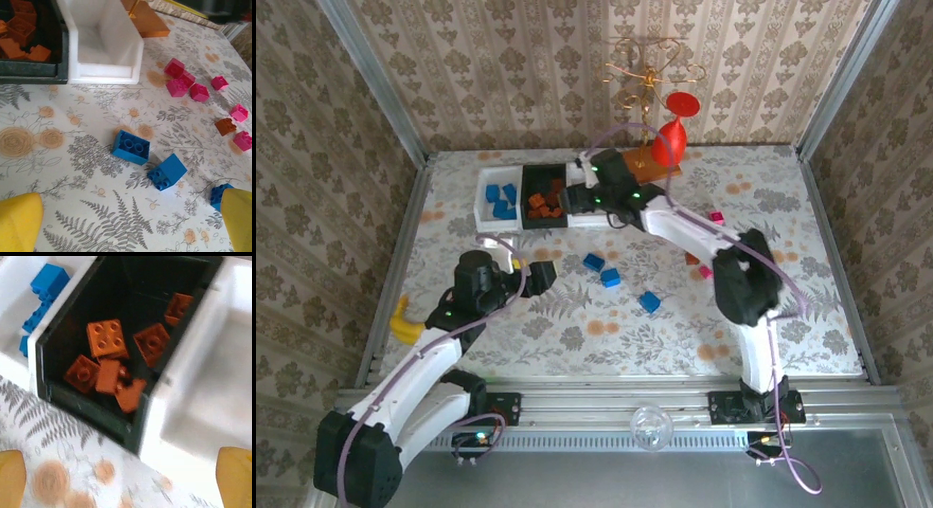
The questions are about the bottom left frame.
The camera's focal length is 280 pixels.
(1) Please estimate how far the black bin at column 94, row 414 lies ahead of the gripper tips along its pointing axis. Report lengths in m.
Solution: Along the tool axis, the black bin at column 94, row 414 sits beyond the tool tip by 0.134 meters.
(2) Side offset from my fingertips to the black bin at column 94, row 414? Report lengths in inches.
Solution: The side offset from the fingertips to the black bin at column 94, row 414 works out to 0.8 inches to the left.
